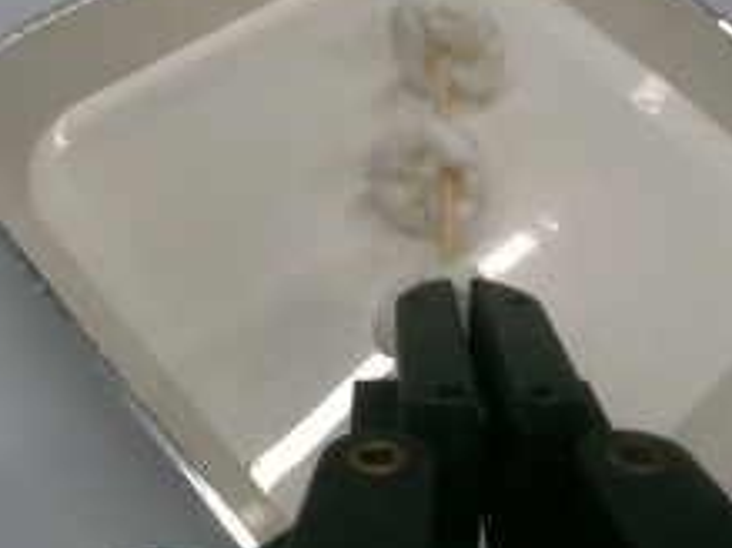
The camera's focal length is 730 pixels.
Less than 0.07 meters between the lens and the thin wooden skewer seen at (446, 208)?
No.

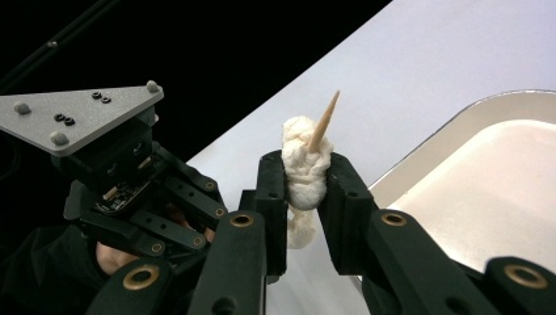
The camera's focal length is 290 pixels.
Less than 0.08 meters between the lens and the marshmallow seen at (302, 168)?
No.

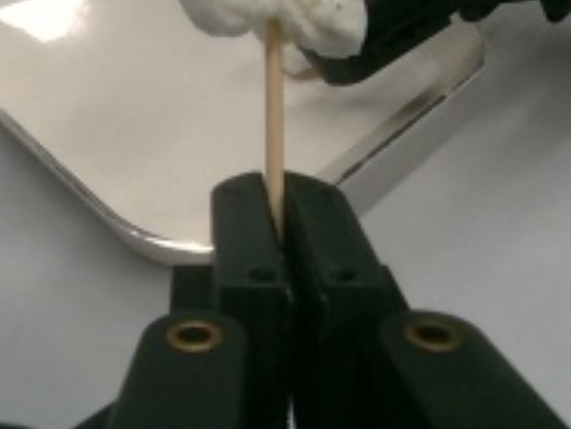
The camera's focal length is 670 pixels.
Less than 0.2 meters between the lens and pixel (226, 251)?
Yes.

